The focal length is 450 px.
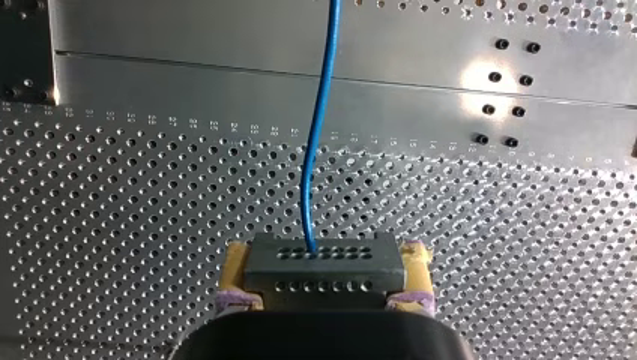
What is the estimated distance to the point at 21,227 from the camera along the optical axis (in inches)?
18.85

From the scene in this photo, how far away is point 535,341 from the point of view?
0.527m

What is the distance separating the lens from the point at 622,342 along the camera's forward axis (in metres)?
0.529

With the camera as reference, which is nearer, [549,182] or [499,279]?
[549,182]

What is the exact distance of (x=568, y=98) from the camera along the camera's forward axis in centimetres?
44.1

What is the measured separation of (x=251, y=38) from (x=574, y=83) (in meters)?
0.311

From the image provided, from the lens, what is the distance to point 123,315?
0.509 metres

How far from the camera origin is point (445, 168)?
1.515ft

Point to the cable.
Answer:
[329,68]

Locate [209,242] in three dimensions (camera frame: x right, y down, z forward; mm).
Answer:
(-119, 53, 486)

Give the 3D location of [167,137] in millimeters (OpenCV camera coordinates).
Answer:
(-151, -55, 448)

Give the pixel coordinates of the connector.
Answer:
[323, 263]

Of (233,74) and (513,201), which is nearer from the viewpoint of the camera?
(233,74)

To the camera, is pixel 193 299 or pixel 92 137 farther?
pixel 193 299

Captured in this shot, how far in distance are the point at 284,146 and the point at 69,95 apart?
21.0cm

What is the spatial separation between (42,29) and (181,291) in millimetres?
291

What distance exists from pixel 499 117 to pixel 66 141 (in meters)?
0.427

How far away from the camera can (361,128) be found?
0.448 metres

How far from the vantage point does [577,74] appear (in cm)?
43.4
